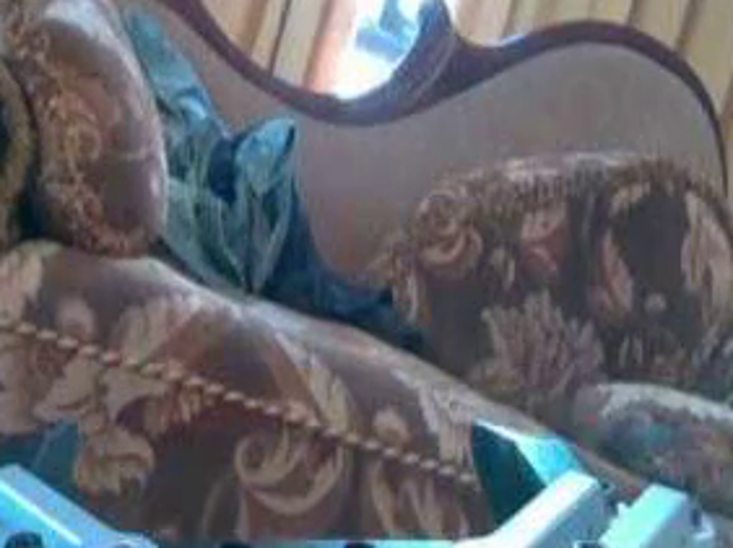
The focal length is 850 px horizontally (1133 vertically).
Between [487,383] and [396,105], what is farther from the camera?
[396,105]

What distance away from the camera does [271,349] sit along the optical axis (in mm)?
1015

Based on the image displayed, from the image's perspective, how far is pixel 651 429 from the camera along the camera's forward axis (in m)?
1.39

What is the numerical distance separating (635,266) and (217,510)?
44.42 inches

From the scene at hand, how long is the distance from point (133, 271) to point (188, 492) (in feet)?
0.71

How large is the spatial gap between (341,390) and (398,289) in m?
0.62

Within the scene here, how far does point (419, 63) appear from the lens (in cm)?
197.2

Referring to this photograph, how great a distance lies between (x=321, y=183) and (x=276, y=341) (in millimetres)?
850

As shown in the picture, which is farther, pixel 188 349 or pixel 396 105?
pixel 396 105

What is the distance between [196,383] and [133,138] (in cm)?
28.1

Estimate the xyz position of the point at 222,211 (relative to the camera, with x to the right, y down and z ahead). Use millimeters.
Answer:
(-247, -80, 1420)

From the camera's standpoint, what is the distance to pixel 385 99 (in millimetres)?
1946

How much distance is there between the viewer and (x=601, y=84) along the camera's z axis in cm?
208.6

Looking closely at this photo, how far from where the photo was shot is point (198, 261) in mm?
1388

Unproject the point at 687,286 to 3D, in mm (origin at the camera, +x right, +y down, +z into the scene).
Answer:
(643, 13, 1853)

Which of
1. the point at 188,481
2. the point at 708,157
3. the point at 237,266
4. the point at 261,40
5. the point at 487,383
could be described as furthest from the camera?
the point at 261,40

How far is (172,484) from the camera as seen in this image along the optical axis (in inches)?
36.95

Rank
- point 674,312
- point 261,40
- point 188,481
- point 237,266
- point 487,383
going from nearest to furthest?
point 188,481
point 237,266
point 487,383
point 674,312
point 261,40

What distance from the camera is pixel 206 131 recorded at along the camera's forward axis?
1582mm

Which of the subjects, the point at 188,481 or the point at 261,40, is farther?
the point at 261,40

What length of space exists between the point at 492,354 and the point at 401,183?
1.307 ft

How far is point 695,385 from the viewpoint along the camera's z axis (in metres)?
1.83

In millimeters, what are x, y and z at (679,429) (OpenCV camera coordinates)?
(463, 171, 1384)
